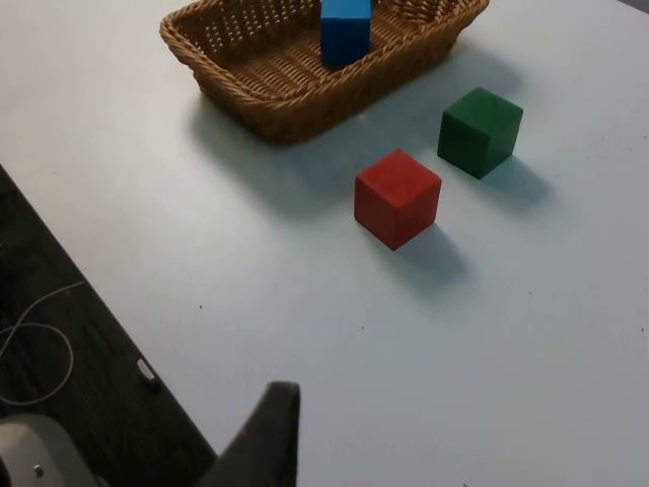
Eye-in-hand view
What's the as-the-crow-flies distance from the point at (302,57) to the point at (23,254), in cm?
110.4 centimetres

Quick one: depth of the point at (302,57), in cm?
65.5 centimetres

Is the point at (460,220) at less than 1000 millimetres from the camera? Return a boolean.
true

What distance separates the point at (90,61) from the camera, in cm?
67.4 centimetres

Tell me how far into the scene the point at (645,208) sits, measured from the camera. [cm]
52.3 centimetres

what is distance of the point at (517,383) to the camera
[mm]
422 millimetres

